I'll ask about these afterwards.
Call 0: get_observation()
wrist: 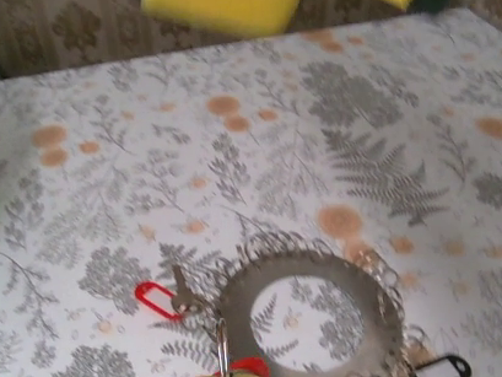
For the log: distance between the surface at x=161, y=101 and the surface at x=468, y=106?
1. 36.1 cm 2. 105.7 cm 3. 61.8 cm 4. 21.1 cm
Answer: 1. 36.1 cm
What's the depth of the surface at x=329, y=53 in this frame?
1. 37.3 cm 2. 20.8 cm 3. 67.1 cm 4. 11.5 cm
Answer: 3. 67.1 cm
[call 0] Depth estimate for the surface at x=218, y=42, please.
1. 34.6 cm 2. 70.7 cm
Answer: 2. 70.7 cm
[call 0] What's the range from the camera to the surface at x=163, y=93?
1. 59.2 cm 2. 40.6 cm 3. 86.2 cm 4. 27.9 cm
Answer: 1. 59.2 cm
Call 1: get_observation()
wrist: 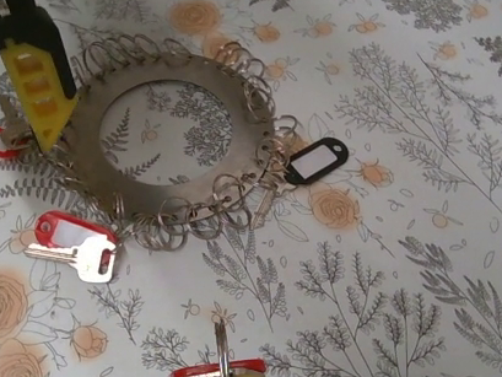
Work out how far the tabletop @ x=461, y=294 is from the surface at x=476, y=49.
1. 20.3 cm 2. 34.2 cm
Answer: 1. 20.3 cm
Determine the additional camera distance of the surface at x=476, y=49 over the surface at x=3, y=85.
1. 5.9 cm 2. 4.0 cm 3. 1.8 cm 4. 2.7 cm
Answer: 1. 5.9 cm
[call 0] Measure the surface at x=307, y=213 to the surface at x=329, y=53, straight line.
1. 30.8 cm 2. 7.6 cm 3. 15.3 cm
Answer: 1. 30.8 cm
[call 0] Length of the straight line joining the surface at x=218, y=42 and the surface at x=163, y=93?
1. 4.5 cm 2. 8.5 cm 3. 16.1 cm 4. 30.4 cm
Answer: 3. 16.1 cm
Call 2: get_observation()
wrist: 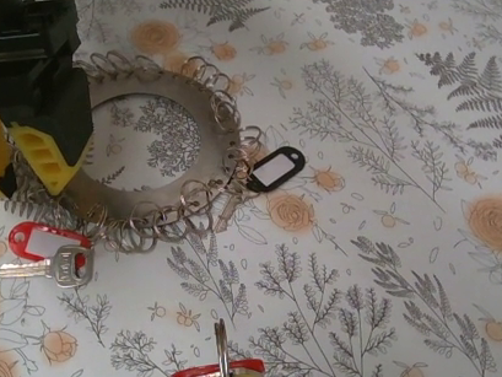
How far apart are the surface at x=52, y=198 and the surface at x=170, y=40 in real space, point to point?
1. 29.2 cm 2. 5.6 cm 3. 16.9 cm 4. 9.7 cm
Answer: 3. 16.9 cm
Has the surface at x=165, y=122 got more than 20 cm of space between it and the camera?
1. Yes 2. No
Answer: 1. Yes
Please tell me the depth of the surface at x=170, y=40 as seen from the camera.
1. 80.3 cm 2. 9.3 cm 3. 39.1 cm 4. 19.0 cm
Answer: 3. 39.1 cm
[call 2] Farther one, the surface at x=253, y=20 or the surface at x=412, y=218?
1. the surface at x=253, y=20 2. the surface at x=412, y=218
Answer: 1. the surface at x=253, y=20
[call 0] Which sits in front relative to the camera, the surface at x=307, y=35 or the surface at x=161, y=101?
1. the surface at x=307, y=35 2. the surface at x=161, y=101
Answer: 2. the surface at x=161, y=101
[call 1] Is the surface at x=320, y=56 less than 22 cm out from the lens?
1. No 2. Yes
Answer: 1. No
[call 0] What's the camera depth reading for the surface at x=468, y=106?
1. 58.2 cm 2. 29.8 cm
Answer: 1. 58.2 cm
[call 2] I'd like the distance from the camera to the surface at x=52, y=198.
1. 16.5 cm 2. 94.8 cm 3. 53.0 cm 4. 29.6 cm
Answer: 4. 29.6 cm
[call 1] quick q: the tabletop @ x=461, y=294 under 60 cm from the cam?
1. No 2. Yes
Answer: 2. Yes
